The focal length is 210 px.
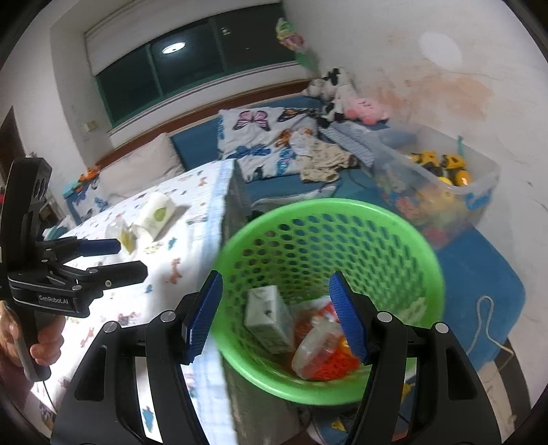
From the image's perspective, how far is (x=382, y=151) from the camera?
61.6cm

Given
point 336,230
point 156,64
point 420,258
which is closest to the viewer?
point 420,258

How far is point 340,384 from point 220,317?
13.7 centimetres

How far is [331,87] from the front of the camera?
3.278 ft

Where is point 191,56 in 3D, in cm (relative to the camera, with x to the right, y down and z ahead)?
(-81.2, -158.3, 145.6)

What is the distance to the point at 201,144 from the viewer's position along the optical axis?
1204 mm

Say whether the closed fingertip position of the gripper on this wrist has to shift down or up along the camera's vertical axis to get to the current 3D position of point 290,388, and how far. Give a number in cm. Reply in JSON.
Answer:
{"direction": "down", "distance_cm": 9.9}

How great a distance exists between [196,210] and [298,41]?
4.435 ft

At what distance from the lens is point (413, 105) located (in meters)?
0.659

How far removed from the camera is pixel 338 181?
0.905 metres

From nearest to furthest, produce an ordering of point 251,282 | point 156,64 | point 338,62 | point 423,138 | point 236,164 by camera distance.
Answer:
point 251,282 < point 236,164 < point 423,138 < point 338,62 < point 156,64

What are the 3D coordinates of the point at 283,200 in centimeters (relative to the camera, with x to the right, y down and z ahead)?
(3.5, -8.6, 89.4)

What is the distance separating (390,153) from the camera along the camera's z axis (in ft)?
1.786

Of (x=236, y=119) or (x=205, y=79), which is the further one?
(x=205, y=79)

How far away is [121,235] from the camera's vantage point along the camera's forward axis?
34.1 centimetres

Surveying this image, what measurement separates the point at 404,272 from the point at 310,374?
194 millimetres

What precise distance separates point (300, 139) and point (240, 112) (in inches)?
15.61

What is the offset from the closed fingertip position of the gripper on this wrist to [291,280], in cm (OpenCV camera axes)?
(2.9, 7.5, 25.4)

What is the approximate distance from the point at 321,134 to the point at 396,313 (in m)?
1.133

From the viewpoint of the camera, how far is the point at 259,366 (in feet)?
0.536

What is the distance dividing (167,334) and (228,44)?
2.260 m

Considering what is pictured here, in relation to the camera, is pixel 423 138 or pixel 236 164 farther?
pixel 423 138

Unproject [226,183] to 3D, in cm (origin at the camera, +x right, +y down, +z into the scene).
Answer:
(-11.1, -8.5, 46.4)

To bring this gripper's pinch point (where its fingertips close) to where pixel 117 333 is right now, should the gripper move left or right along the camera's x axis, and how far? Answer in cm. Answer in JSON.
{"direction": "left", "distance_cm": 6.4}

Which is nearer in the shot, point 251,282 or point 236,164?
point 251,282

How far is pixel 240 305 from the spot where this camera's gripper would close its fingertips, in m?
0.153

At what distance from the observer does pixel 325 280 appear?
40.1 centimetres
